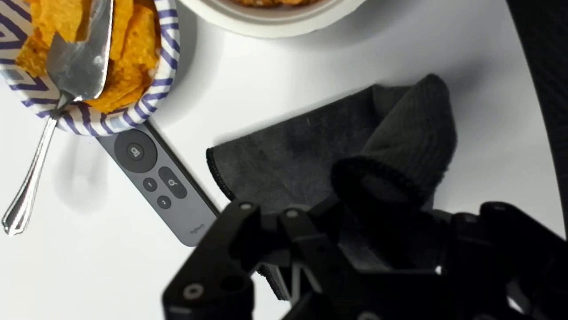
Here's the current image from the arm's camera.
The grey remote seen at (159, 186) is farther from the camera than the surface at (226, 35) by 4 centimetres.
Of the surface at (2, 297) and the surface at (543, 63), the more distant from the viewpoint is the surface at (2, 297).
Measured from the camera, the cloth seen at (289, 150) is 27 centimetres away.
